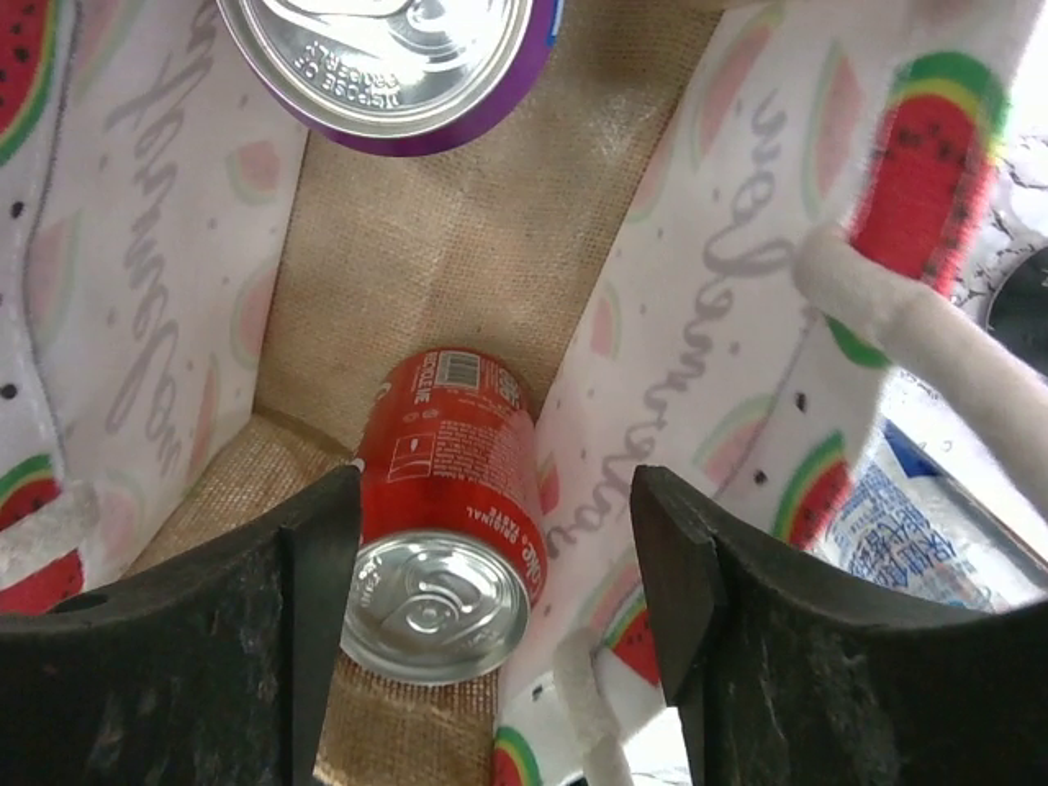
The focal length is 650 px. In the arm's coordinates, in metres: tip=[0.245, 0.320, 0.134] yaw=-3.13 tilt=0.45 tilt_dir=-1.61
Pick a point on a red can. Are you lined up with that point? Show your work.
Red can: at (446, 533)
Going straight down, the gripper lands at: (496, 319)
Gap right in the picture ≈ -0.013 m
Gap up in the picture ≈ -0.020 m
Picture right, in the arm's axes = (cos(yaw), sin(yaw)) = (cos(-3.13), sin(-3.13)) = (-1.000, -0.012)
Picture up, in the arm's axes = (-sin(yaw), cos(yaw)) = (0.012, -1.000)
Move = gap right × picture right + gap up × picture up = -0.013 × (-1.000, -0.012) + (-0.020) × (0.012, -1.000) = (0.013, 0.020) m
Goal = tip + move = (0.245, 0.320) + (0.013, 0.020) = (0.258, 0.340) m
Distance to move = √(0.013² + 0.020²) = 0.024 m
Lined up (within 0.02 m)? 0.024 ≥ 0.02, so no
